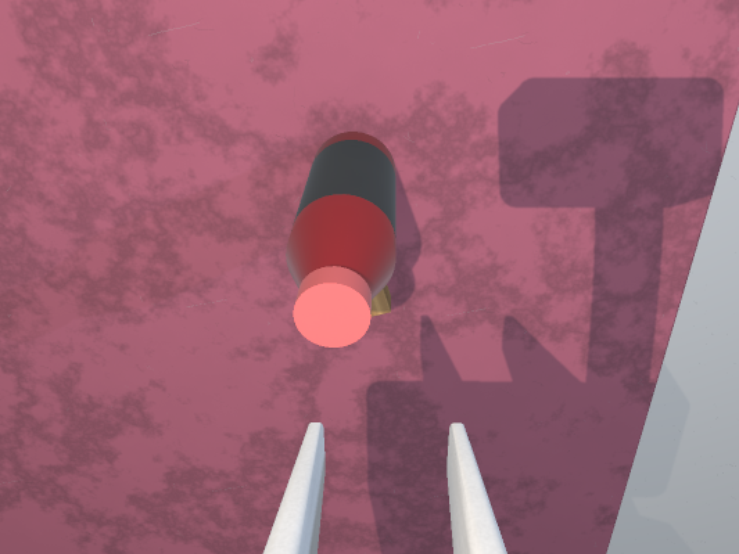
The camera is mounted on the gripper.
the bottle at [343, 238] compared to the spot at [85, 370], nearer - the bottle at [343, 238]
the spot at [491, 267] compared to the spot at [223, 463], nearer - the spot at [491, 267]
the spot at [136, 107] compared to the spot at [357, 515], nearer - the spot at [136, 107]
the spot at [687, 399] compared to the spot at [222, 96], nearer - the spot at [222, 96]
